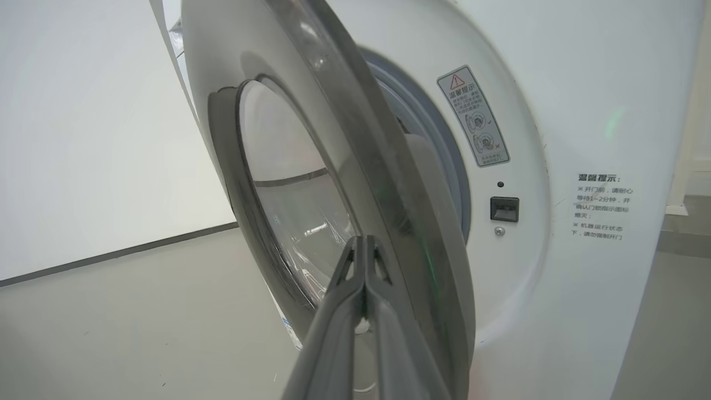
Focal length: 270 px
Query: From the viewpoint of this shot, is the spot at pixel (623, 300) under 0.09 m away?
[A] No [B] Yes
Result: [A] No
Query: How far does the spot at pixel (541, 60) lie from the point of view of this shot?
[A] 0.281 m [B] 0.424 m [C] 0.186 m
Result: [C] 0.186 m
Query: From the camera, how far is the spot at pixel (607, 77)?
[A] 0.058 m [B] 0.165 m [C] 0.098 m
Result: [B] 0.165 m
Query: Would the spot at pixel (567, 150) be more than 0.09 m from the camera in this shot?
[A] No [B] Yes
Result: [B] Yes
Query: Depth estimate for the spot at pixel (618, 149), please.
[A] 0.321 m [B] 0.176 m
Result: [B] 0.176 m
Query: What's the depth of the spot at pixel (507, 336) in this frame?
[A] 0.218 m [B] 0.155 m [C] 0.306 m
Result: [C] 0.306 m
